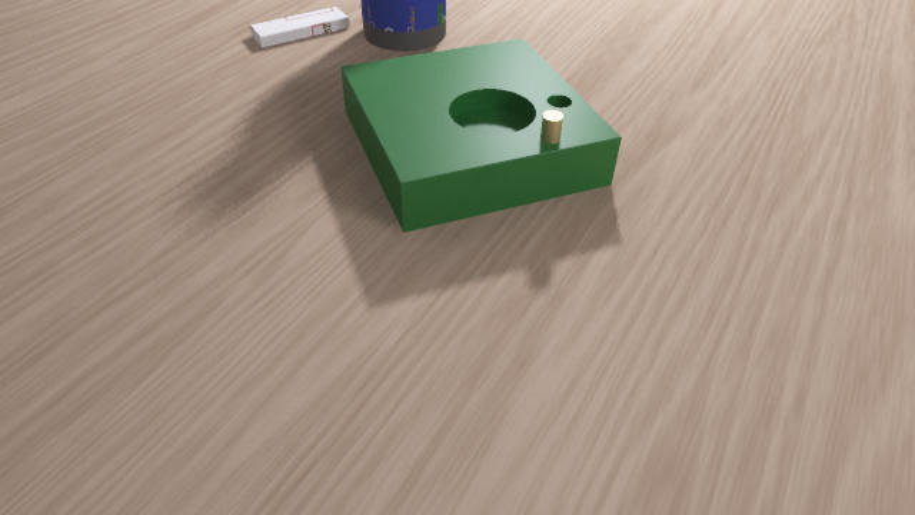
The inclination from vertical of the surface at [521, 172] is 0 degrees.
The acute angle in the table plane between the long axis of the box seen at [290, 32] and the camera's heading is 58 degrees.
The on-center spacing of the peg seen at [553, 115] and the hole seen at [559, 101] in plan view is 1.6 in.
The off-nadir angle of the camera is 47 degrees.
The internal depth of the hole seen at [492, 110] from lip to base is 0.5 in.
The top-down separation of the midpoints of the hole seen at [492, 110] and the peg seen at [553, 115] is 1.6 in.
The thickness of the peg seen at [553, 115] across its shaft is 0.4 in.
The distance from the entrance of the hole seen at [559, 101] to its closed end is 0.3 in.
